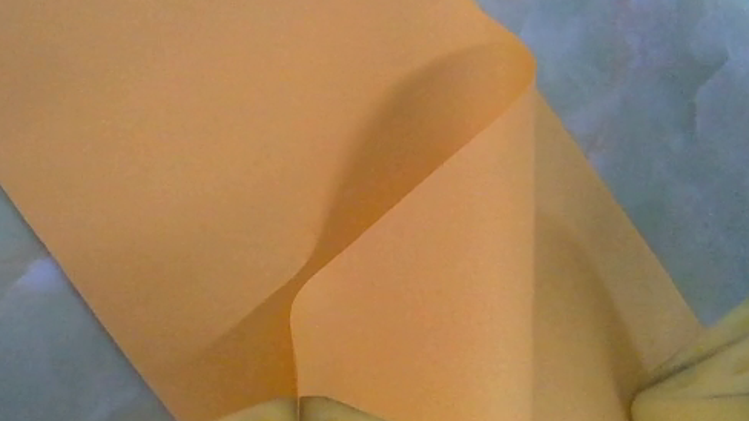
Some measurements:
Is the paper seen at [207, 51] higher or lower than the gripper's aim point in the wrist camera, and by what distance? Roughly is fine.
Up 4 centimeters.
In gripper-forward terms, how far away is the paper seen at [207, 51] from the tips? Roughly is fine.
4 centimeters.
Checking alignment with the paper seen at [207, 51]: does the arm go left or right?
Left.
